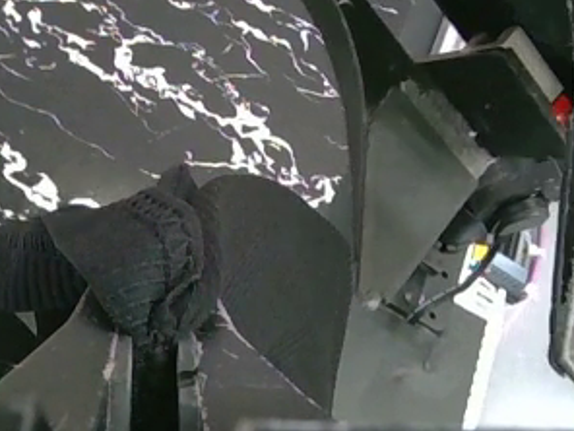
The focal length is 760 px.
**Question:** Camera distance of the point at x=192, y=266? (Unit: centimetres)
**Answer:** 11.8 cm

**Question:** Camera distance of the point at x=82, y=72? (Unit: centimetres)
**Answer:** 58.4 cm

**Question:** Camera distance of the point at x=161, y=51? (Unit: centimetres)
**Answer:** 62.6 cm

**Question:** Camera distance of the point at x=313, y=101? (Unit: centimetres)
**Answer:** 67.6 cm

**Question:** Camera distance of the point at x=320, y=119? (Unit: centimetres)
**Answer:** 67.2 cm

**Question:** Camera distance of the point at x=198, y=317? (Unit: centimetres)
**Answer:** 11.2 cm

